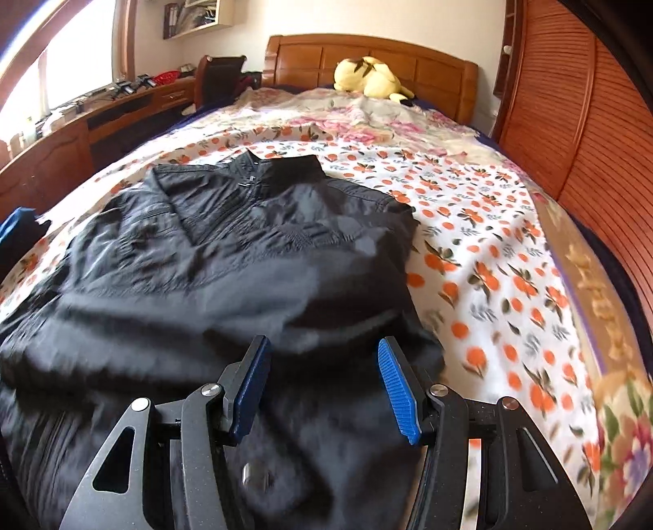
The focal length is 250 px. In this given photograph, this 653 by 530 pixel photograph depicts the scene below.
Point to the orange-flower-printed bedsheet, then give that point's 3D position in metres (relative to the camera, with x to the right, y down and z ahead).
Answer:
(469, 228), at (0.226, -0.075, 0.341)

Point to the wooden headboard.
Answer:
(360, 47)

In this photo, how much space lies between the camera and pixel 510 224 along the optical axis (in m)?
0.34

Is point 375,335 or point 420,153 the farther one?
point 420,153

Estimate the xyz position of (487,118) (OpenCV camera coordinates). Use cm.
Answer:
(109.2, -106.2, 116.4)

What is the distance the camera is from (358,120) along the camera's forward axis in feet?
2.61

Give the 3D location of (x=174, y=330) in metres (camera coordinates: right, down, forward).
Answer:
(-0.103, 0.037, 0.148)

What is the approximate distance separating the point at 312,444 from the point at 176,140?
0.88 metres

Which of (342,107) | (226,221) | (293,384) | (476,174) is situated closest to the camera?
(293,384)

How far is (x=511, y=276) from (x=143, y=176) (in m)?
0.66

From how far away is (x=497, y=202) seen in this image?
0.41m

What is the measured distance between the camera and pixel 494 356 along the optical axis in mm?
189

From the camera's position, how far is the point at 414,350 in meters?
0.18

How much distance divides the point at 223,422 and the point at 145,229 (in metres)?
0.31

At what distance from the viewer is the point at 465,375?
0.18 meters

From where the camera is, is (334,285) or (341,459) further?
(334,285)

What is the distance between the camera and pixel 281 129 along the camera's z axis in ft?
1.77

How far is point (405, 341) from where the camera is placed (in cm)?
18.0

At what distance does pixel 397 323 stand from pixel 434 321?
0.06 metres
